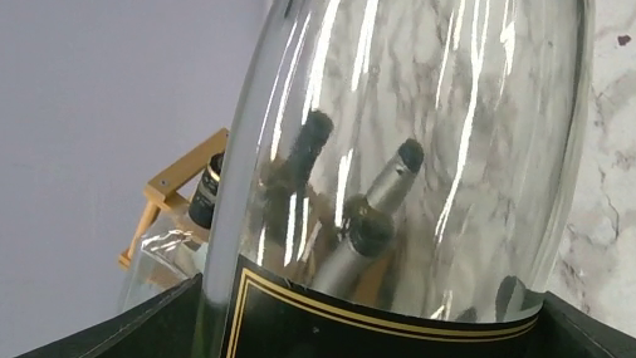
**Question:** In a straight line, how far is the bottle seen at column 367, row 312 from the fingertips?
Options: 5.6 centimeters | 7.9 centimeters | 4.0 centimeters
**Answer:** 5.6 centimeters

